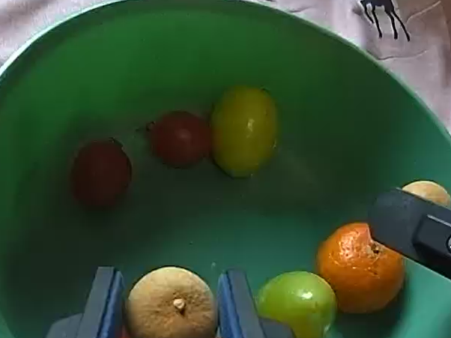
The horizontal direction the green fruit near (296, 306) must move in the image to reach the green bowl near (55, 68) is left.
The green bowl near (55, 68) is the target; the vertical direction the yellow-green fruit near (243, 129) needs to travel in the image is up.
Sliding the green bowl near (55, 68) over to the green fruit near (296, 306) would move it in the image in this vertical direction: down.
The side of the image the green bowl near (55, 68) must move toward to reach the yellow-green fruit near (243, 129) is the right.
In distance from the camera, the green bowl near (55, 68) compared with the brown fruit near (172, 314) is farther.
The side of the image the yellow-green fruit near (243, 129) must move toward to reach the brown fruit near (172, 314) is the left.
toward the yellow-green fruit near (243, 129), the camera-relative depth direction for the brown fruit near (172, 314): farther
